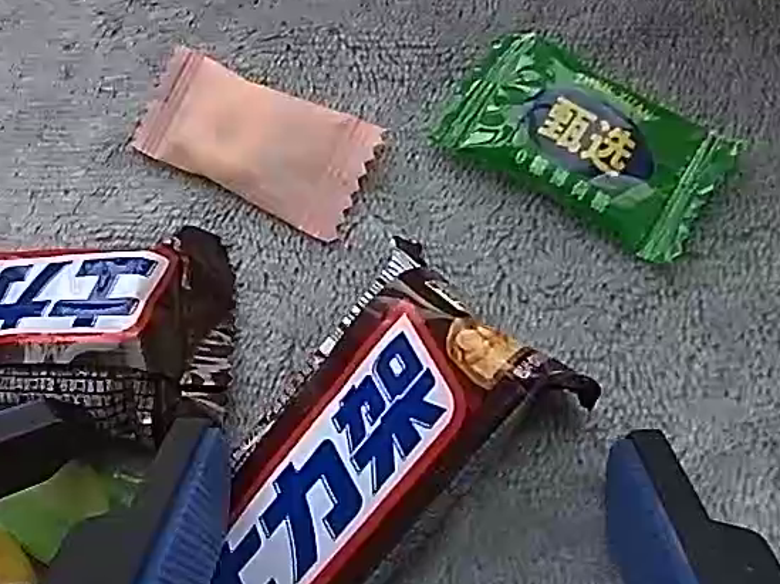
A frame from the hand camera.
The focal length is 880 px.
In a horizontally flipped copy of this photo, which side of the green candy near x=583, y=144 would the pink sachet near x=256, y=144 be on: right or left? Answer: right
If the arm on the image's left takes whichever of the two is further left, which does it take, the pink sachet near x=256, y=144 or the green candy near x=583, y=144? Answer: the pink sachet
